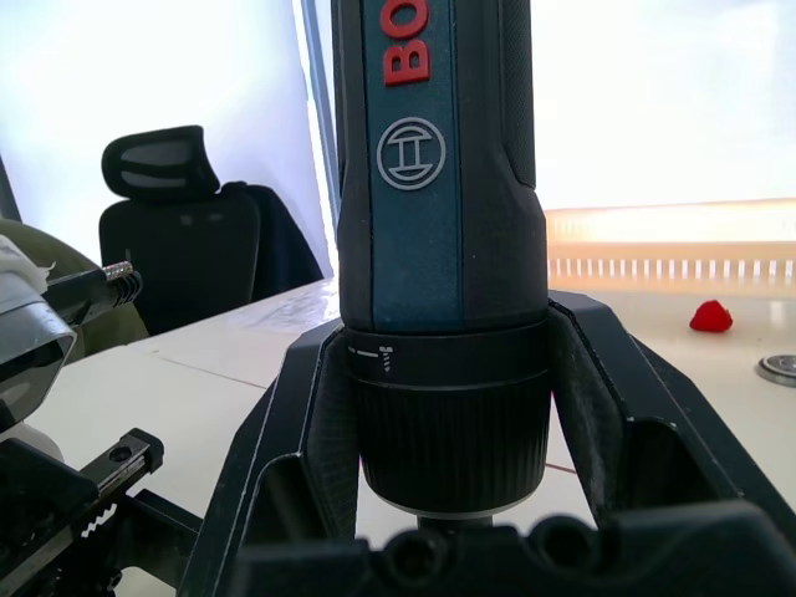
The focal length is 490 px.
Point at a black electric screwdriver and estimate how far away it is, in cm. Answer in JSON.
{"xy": [443, 245], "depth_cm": 7.8}
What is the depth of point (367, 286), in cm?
8.2
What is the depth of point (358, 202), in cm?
8.1
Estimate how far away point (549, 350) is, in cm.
8.5
